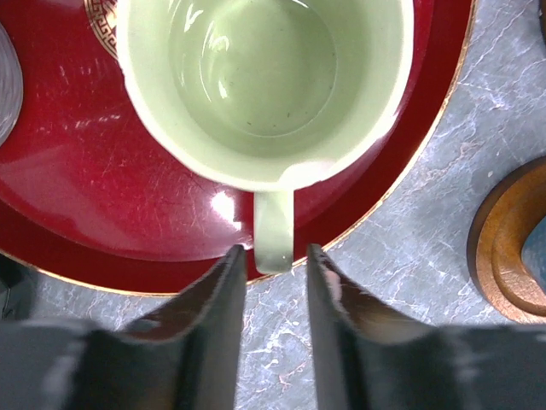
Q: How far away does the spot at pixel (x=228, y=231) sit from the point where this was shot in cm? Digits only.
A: 21.5
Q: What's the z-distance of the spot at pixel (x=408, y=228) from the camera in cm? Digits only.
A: 21.8
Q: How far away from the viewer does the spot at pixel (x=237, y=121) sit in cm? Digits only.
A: 14.6
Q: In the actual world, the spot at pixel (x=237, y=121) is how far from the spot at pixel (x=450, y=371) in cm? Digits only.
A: 12.6
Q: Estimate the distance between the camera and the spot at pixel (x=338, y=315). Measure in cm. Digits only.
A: 7.9
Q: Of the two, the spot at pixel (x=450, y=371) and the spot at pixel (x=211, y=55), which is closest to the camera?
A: spot at pixel (x=450, y=371)
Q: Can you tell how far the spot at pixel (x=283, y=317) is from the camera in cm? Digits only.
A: 23.4
